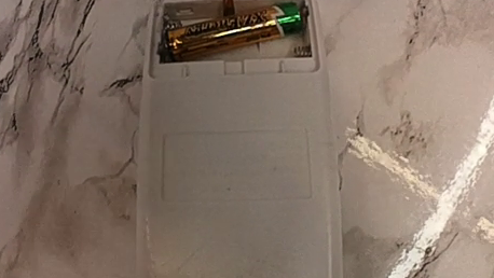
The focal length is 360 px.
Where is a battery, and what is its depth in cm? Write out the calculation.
Location: (204, 39)
Endpoints: (162, 44), (304, 18)
Span in pixels = √((304 − 162)² + (44 − 18)²) = 144 px
Physical span ≈ 4.5 cm
Distance = focal length × physical span ÷ span in pixels = 360 × 4.5 ÷ 144 = 11.2 cm
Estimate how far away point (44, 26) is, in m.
0.149
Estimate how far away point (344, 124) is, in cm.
11.9
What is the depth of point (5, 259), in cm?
15.3
